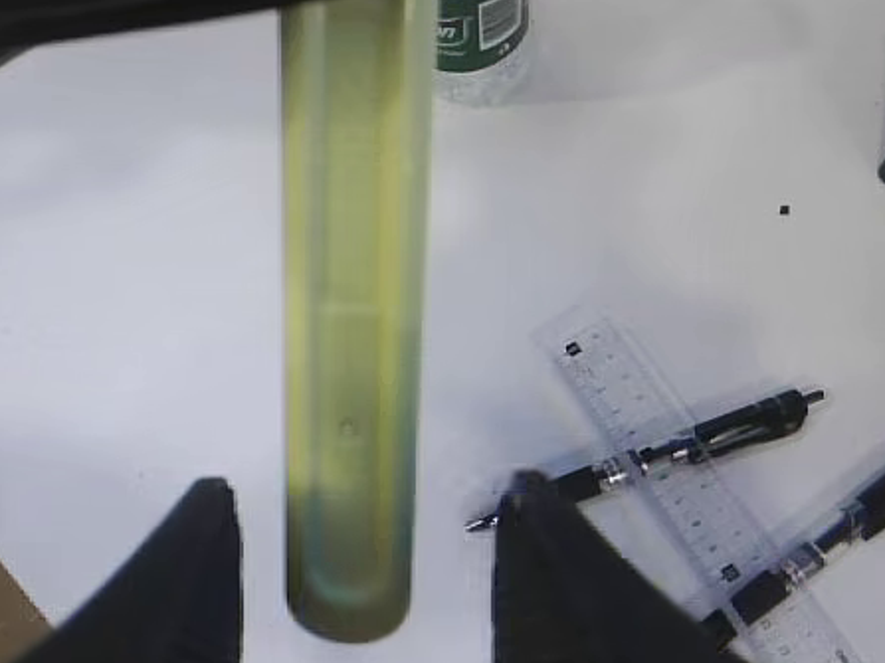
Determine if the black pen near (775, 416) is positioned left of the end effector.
No.
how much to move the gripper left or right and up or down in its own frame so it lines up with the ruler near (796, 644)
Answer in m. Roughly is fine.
0.16 metres to the right, 0.18 metres down.
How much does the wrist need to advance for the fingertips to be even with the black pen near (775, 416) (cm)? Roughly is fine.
22 centimetres.
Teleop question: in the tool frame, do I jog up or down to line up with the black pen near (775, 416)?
Down.
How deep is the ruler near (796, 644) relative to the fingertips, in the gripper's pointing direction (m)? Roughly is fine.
0.16 metres.
